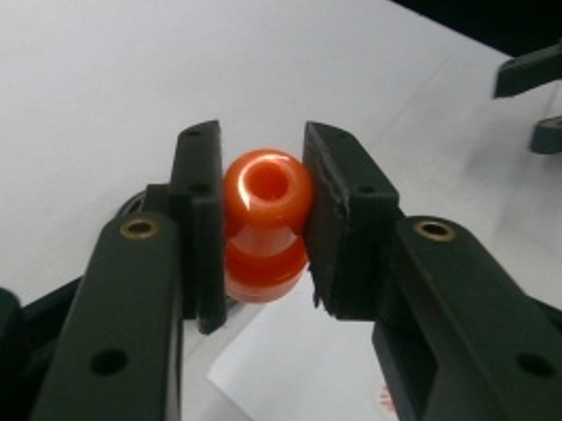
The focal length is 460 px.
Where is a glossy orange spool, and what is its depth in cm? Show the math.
Location: (269, 191)
Edge pixels: (268, 151), (268, 299)
Apparent size = 299 - 151 = 148 px
Physical size: about 3.6 cm
Distance from the camera = focal length * physical size / apparent size = 460 * 3.6 / 148 = 11.2 cm
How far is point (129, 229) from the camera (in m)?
0.077
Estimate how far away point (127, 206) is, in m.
0.210
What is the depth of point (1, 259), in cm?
19.2
